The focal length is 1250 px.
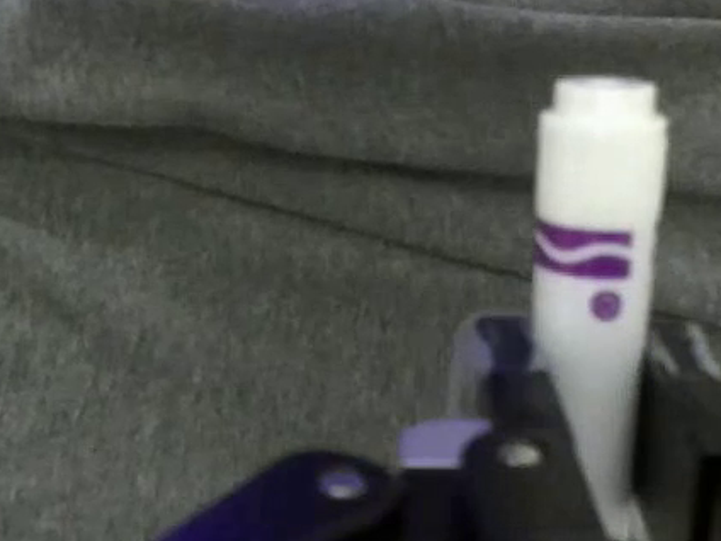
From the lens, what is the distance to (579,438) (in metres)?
0.159

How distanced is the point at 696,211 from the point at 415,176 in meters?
0.091

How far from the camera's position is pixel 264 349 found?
36.2 cm

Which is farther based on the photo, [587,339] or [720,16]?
[720,16]

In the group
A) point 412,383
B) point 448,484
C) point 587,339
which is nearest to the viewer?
point 448,484

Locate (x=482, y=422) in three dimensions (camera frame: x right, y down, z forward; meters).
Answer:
(0.014, 0.018, 0.148)

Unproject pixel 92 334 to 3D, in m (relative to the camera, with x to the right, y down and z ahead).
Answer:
(-0.075, 0.018, 0.350)

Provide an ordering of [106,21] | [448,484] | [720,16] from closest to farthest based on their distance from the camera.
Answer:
[448,484]
[106,21]
[720,16]

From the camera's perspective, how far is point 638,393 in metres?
0.162

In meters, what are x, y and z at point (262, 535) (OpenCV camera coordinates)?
(-0.009, 0.024, 0.111)

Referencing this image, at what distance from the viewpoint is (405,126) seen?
36.6 centimetres

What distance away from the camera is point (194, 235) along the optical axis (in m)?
0.363

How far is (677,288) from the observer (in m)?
0.377

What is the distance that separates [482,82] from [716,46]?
0.261 feet

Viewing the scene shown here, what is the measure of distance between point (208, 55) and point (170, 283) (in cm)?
6.6

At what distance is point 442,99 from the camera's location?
0.368 meters

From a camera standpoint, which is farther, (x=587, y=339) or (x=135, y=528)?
(x=135, y=528)

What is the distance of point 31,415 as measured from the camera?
1.140 feet

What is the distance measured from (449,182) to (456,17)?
4.9cm

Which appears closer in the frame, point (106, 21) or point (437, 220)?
point (106, 21)

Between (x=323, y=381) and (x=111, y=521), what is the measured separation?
2.80 inches

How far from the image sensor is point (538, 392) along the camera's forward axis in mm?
145

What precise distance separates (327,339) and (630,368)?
21.2 cm
